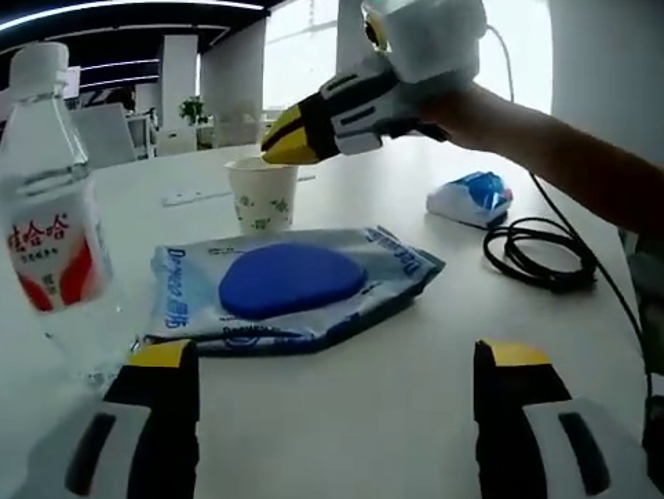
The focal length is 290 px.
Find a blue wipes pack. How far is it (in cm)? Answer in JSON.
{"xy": [287, 287], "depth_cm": 20.0}
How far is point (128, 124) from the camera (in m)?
1.925
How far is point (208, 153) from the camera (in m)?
0.888
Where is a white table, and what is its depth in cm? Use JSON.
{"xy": [362, 439], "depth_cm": 10.5}
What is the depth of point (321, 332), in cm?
16.7
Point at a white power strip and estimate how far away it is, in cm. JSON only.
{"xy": [197, 195], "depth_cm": 44.3}
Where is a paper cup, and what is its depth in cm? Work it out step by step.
Pixel: (263, 197)
Edge pixels: (234, 197), (295, 191)
Span in pixels = sqrt((295 - 234)^2 + (197 - 191)^2) = 61 px
True span ≈ 5.8 cm
Distance from the camera = focal length * true span / span in pixels = 290 * 5.8 / 61 = 27.6 cm
